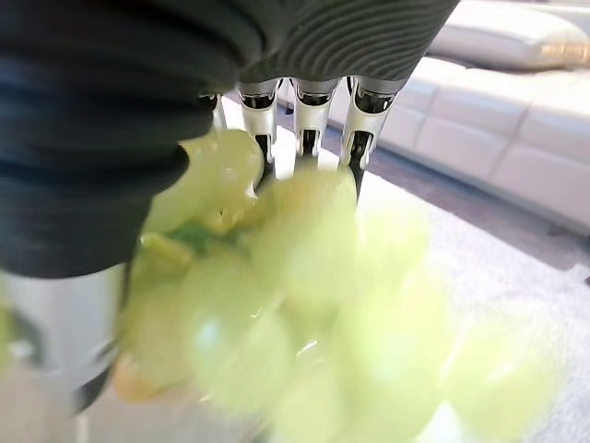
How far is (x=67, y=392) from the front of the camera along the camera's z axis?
7.8 cm

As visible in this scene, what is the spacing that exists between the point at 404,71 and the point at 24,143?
4.00 inches

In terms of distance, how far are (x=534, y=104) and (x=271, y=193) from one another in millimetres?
1006

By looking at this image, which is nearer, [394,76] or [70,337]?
[70,337]

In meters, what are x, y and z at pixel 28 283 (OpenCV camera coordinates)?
(-0.049, 0.009, 0.056)

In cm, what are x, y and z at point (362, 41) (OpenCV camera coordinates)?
(2.1, -5.1, 7.7)

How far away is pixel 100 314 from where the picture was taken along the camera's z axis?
68 mm

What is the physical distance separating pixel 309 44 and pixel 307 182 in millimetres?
54

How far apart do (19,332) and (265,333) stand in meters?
0.066

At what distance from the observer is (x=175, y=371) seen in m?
0.096

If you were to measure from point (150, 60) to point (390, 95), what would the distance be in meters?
0.105

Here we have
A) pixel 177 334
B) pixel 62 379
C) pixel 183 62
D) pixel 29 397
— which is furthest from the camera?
pixel 29 397

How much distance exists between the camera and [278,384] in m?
0.106

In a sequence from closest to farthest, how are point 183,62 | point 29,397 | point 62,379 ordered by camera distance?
point 183,62 < point 62,379 < point 29,397

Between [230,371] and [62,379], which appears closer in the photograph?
[62,379]

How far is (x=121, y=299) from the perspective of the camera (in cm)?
7.5

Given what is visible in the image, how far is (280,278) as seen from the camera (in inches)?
4.21

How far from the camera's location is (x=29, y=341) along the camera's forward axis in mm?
66

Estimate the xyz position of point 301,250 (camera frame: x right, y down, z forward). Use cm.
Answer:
(0.7, 0.5, 11.1)

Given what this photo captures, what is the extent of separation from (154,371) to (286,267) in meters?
0.055

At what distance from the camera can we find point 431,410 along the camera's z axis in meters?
0.141

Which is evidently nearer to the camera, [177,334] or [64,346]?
[64,346]

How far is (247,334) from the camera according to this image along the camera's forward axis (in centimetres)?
10.0
